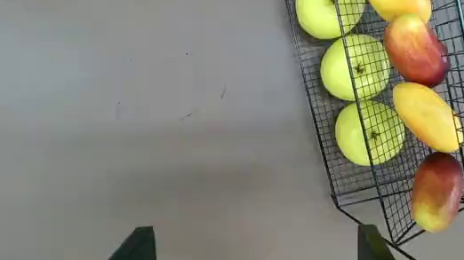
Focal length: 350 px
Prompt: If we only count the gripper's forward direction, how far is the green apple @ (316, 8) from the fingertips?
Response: 399 millimetres

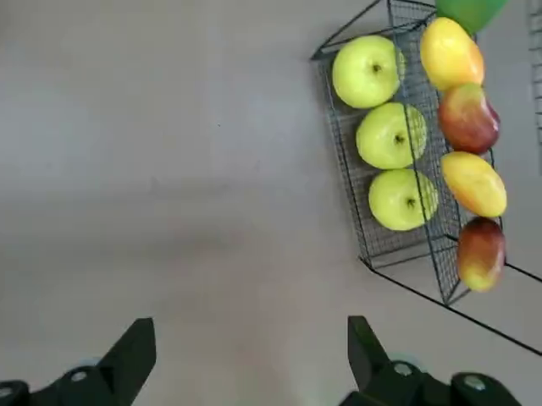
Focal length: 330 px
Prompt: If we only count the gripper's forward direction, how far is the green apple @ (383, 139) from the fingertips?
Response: 383 millimetres

